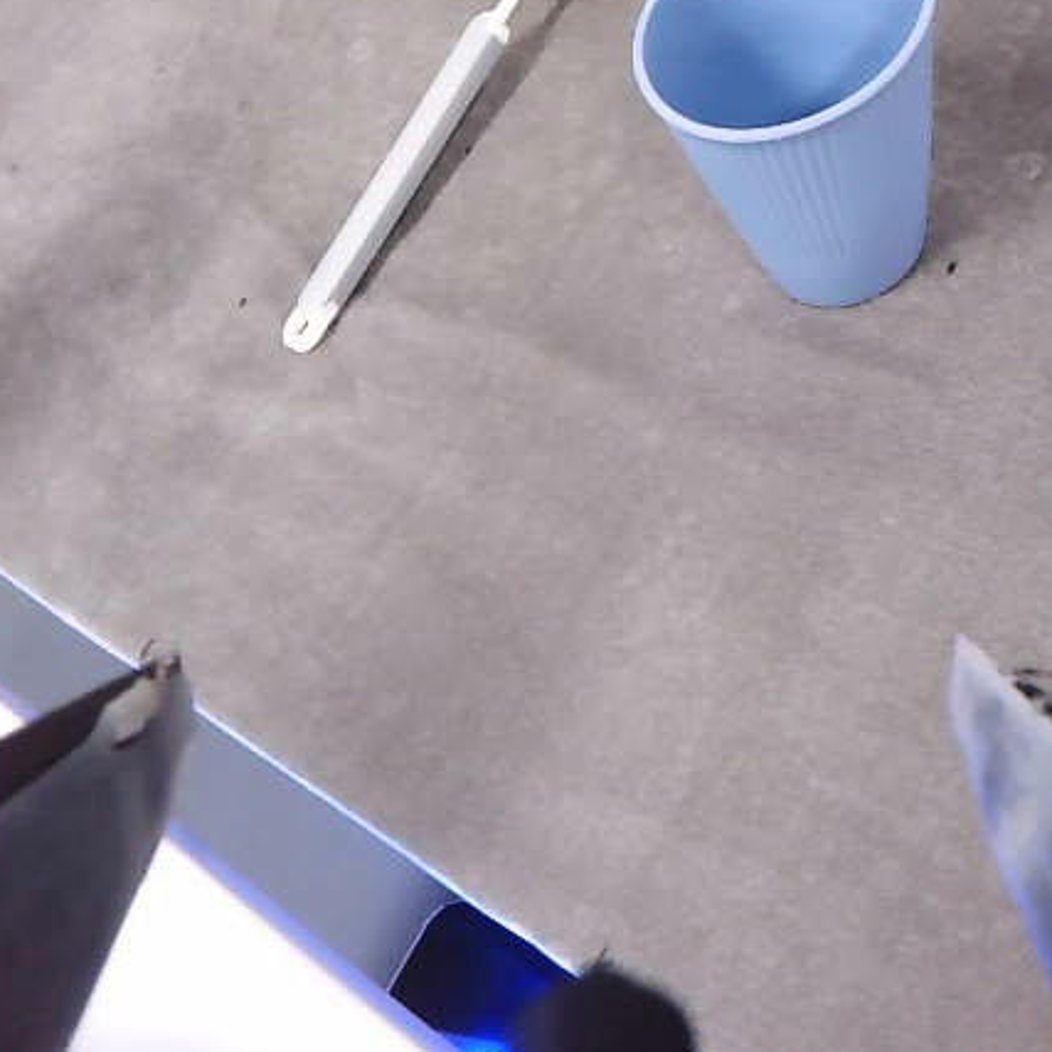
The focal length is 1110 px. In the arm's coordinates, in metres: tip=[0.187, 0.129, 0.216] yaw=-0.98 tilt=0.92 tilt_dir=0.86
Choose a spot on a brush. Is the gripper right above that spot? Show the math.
Brush: pixel (429, 131)
Spot straight below the gripper: (828, 916)
Offset right in the image ≈ -0.133 m
Offset up in the image ≈ 0.315 m
Image right, in the arm's axes = (cos(yaw), sin(yaw)) = (cos(-0.98), sin(-0.98)) = (0.557, -0.830)
Image up, in the arm's axes = (-sin(yaw), cos(yaw)) = (0.830, 0.557)
Move = offset right × image right + offset up × image up = -0.133 × (0.557, -0.830) + 0.315 × (0.830, 0.557) = (0.187, 0.286) m
Goal = tip + move = (0.187, 0.129) + (0.187, 0.286) = (0.374, 0.415) m
Length of the move = √(0.187² + 0.286²) = 0.342 m
Lined up (within 0.02 m)? 0.342 ≥ 0.02, so no
